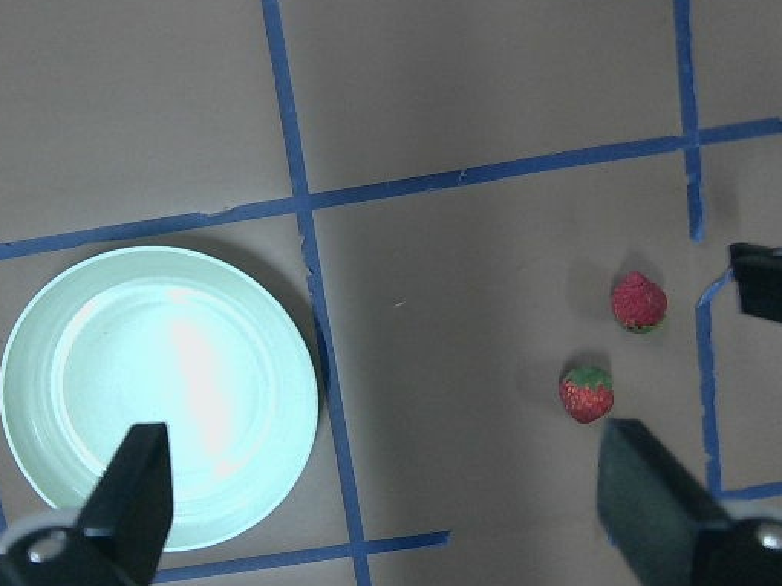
Compared with the jaws, the strawberry at pixel (583, 389) is off to the right.
Counting only the direction the gripper points, the plate at pixel (152, 332) is ahead of the jaw tips by 28.6 cm.
The TCP must translate sideways to align with the plate at pixel (152, 332), by 13.2 cm to the left.
Along the gripper's pointing direction, the strawberry at pixel (583, 389) lies ahead of the fingertips by 26.7 cm.
